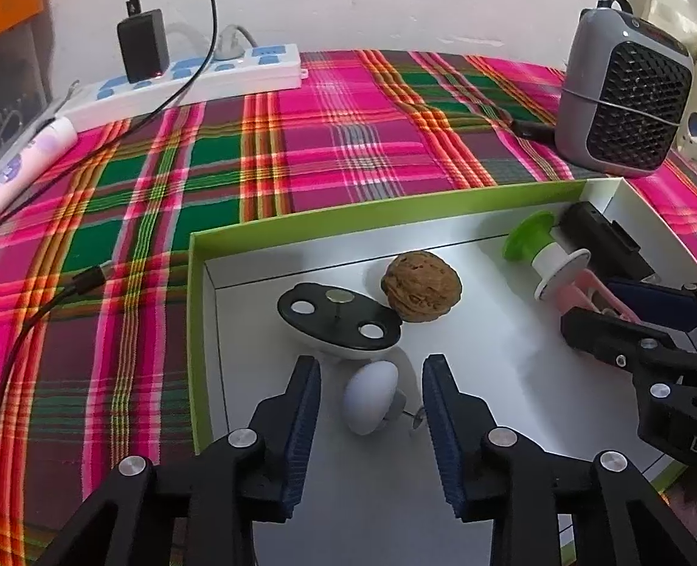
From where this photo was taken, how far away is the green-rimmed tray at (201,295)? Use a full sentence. The scene depth at the green-rimmed tray at (201,295) is 13.3 cm.
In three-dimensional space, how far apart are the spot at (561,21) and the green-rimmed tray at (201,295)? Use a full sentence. Going straight from the spot at (561,21) to the green-rimmed tray at (201,295) covers 63.2 cm.
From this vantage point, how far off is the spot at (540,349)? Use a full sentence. The range from the camera to the spot at (540,349) is 14.7 cm.
